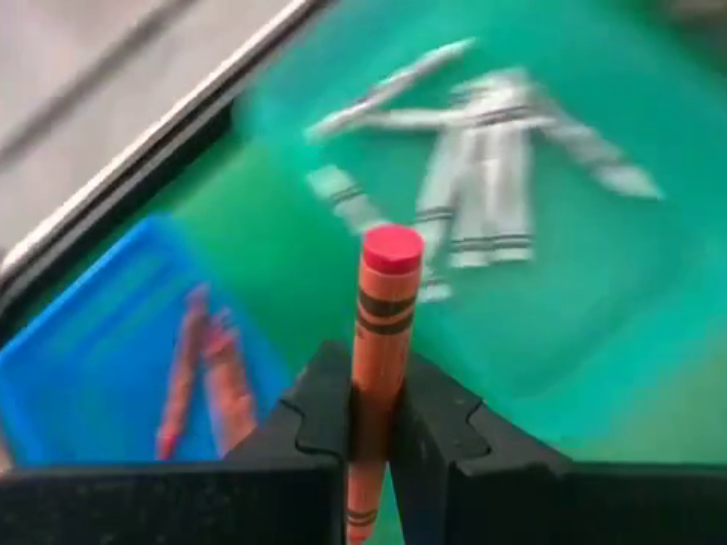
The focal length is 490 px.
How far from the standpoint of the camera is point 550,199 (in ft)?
0.791

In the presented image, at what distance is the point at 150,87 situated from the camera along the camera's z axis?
134.7 centimetres

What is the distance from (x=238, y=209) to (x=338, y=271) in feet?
0.228

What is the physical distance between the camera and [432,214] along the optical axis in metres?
0.242

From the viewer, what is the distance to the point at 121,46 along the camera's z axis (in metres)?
1.406

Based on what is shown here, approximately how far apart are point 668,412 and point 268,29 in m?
0.280

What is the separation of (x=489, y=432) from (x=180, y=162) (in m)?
0.261

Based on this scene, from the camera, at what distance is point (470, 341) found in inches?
9.22

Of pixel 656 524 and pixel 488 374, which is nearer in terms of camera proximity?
pixel 656 524

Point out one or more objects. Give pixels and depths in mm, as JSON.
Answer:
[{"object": "red crayon", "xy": [385, 309], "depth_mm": 72}]

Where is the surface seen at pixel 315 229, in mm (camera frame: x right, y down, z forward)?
(-26, -23, 260)

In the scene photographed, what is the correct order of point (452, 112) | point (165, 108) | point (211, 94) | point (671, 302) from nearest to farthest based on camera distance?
point (671, 302), point (452, 112), point (211, 94), point (165, 108)

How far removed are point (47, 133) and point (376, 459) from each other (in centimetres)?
166.1

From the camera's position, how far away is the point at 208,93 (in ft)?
0.907

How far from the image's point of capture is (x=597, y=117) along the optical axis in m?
0.247

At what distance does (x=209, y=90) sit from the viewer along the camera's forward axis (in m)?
0.276

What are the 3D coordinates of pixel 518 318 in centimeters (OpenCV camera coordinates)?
(7.1, 2.1, 23.2)

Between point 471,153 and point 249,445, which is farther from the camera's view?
point 471,153
